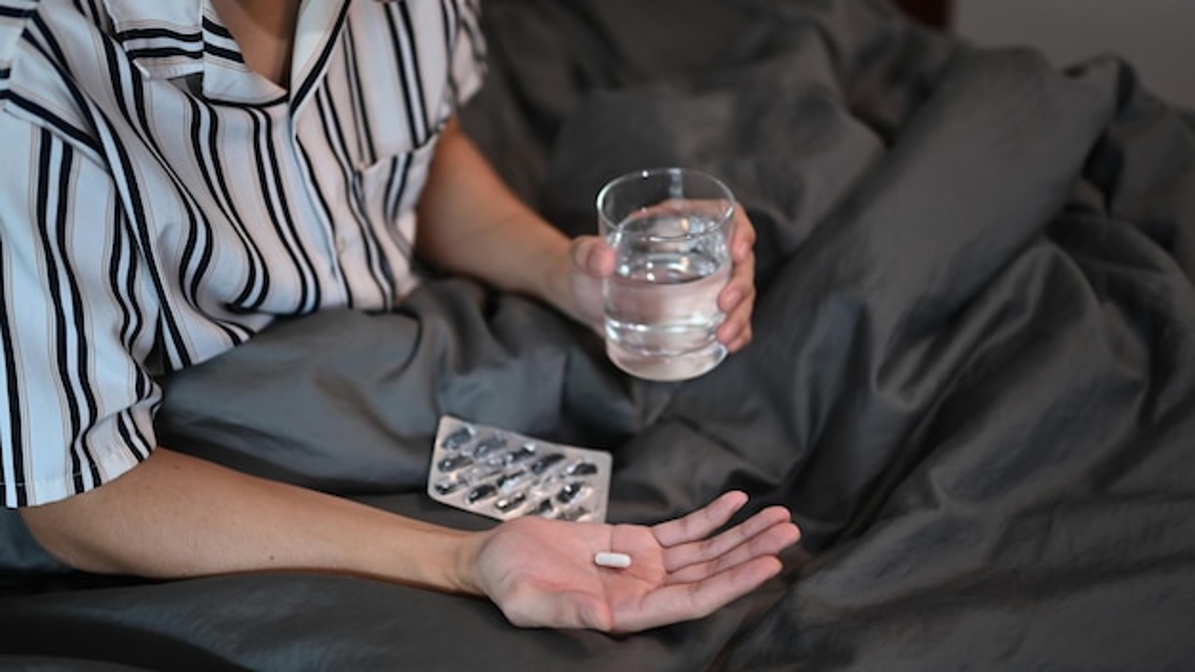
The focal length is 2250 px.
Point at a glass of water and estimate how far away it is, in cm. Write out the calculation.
Location: (665, 270)
Edge pixels: (663, 378), (669, 168)
Size in the image = √((669 - 663)² + (378 - 168)²) = 210 px
True size ≈ 10.3 cm
Depth = focal length × true size / size in the image = 2250 × 10.3 / 210 = 110.4 cm
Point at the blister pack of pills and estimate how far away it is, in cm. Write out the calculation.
Location: (516, 474)
Edge pixels: (432, 459), (607, 491)
Size in the image = √((607 - 432)² + (491 - 459)²) = 178 px
True size ≈ 8.6 cm
Depth = focal length × true size / size in the image = 2250 × 8.6 / 178 = 108.7 cm
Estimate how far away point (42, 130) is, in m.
0.933
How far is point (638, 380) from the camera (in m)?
1.122
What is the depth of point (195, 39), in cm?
98.5
